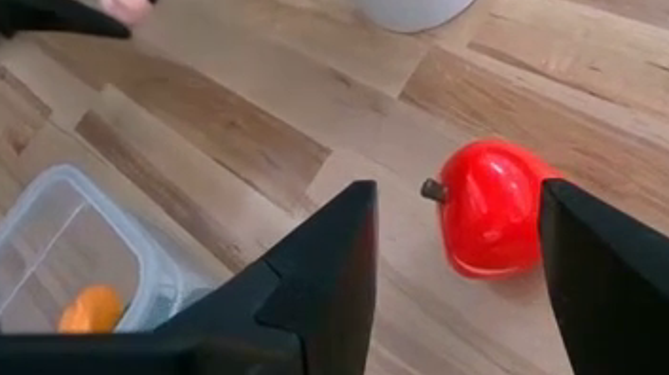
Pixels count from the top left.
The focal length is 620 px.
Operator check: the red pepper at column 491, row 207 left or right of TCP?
It's right for the red pepper at column 491, row 207.
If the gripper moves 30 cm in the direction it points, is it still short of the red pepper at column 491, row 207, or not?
no
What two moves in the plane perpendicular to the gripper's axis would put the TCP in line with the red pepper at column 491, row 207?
The gripper should go 2.3 cm to the right and 7.0 cm down.
